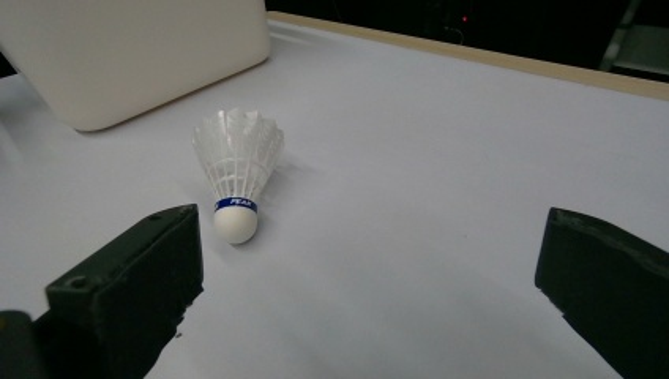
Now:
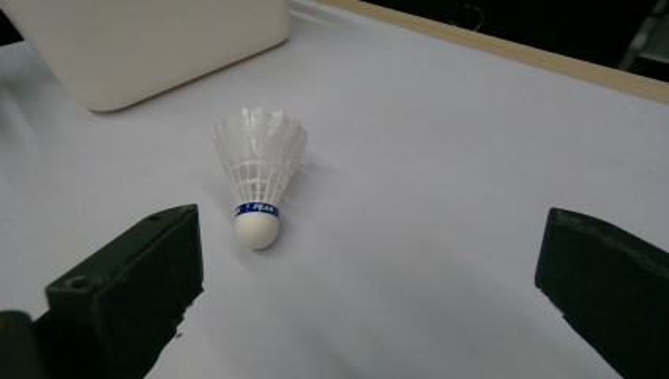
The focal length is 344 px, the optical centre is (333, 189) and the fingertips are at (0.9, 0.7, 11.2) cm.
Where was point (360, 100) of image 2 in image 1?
[339, 107]
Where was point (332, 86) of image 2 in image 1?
[311, 96]
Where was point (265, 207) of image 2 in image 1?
[243, 201]
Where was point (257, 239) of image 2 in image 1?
[235, 233]
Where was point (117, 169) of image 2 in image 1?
[102, 181]
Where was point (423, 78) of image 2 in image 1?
[402, 85]
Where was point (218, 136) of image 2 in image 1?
[197, 139]
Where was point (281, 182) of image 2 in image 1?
[259, 179]
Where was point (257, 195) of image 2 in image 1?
[235, 190]
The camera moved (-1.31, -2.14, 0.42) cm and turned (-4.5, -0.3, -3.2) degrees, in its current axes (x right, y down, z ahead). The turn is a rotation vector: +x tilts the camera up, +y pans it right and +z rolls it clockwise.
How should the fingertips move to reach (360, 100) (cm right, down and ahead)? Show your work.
Match in image 1: (339, 107)
Lens distortion: small
With the camera's turn undone = (339, 107) rotated by (4.5, 0.3, 3.2) degrees = (346, 78)
Parallax in y = 78 - 100 = -22 px
Pixels from centre = 78 - 189 = -111 px
Depth = (focal length * move down - pixels from centre * move ahead) / parallax = (344 * (-2.14) - (-111) * 0.42) / (-22) = (-736.16 - (-46.62)) / (-22) = -689.54 / (-22) = 31.3 cm
Right of the camera = (x - centre x) * depth / focal length = (360 - 333) * 31.3 / 344 = 2.5 cm
Down from the camera = (y - centre y) * depth / focal length = (100 - 189) * 31.3 / 344 = -8.1 cm
From the fingertips = (right, down, depth) - fingertips = (2.5, -8.1, 31.3) - (0.9, 0.7, 11.2) = (1.6, -8.8, 20.1) cm
Between the fingers? no
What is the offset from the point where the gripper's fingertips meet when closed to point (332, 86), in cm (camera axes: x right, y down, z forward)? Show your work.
Match in image 1: (311, 96)
Lens distortion: small
With the camera's turn undone = (311, 96) rotated by (4.5, 0.3, 3.2) degrees = (318, 65)
Parallax in y = 65 - 86 = -21 px
Pixels from centre = 65 - 189 = -124 px
Depth = (focal length * move down - pixels from centre * move ahead) / parallax = (344 * (-2.14) - (-124) * 0.42) / (-21) = (-736.16 - (-52.08)) / (-21) = -684.08 / (-21) = 32.6 cm
Right of the camera = (x - centre x) * depth / focal length = (332 - 333) * 32.6 / 344 = -0.1 cm
Down from the camera = (y - centre y) * depth / focal length = (86 - 189) * 32.6 / 344 = -9.8 cm
From the fingertips = (right, down, depth) - fingertips = (-0.1, -9.8, 32.6) - (0.9, 0.7, 11.2) = (-1.0, -10.5, 21.4) cm
Between the fingers? no
